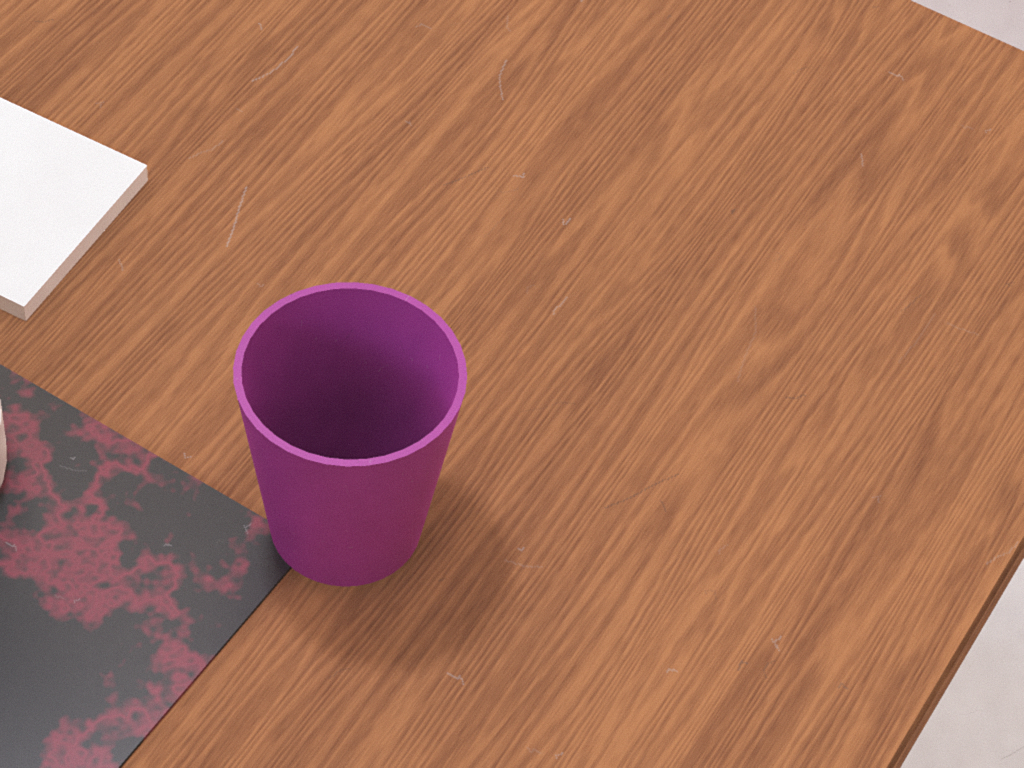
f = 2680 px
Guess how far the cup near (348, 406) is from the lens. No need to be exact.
Close to 105 centimeters.

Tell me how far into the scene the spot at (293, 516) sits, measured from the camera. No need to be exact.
Close to 101 centimeters.

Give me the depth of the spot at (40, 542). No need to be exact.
It's 105 centimeters away.

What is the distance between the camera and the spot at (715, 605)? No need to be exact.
It's about 105 centimeters away.

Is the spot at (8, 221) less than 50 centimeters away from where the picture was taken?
no

